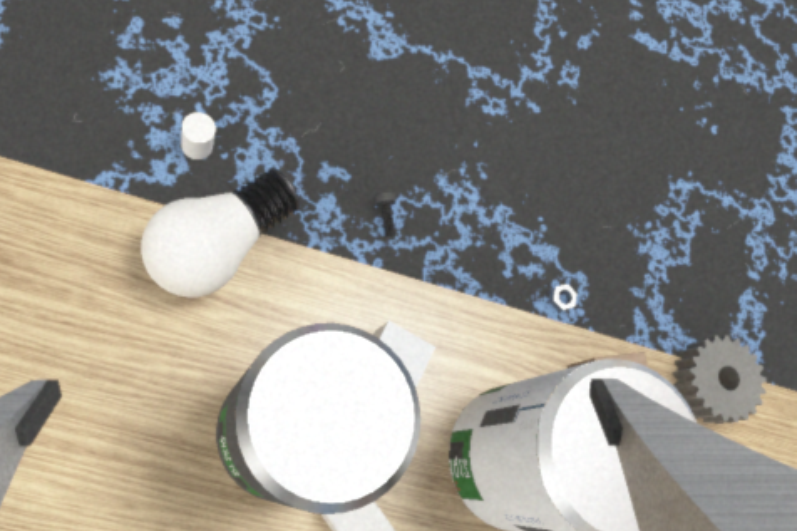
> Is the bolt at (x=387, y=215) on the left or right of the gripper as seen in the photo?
right
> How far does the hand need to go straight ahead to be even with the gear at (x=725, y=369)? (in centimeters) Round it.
24 cm
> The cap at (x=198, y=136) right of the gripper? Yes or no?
no
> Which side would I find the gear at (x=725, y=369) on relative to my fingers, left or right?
right
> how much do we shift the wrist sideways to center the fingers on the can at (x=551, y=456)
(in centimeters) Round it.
8 cm to the right
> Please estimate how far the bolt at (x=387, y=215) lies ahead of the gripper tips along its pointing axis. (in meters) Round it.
0.26 m
